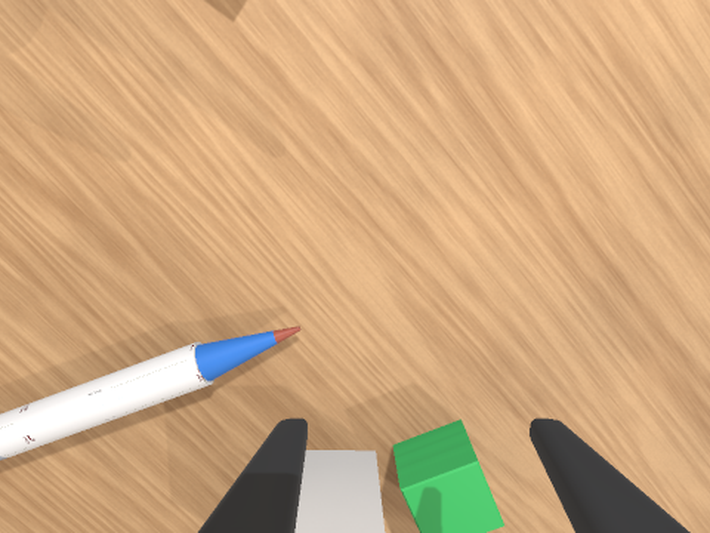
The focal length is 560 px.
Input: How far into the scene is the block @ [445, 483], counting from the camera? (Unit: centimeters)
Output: approx. 15.0 cm
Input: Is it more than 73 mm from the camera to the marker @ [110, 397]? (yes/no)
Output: yes
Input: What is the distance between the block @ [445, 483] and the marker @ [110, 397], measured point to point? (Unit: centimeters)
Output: approx. 9.4 cm
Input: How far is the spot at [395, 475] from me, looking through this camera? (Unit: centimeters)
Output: approx. 17.4 cm
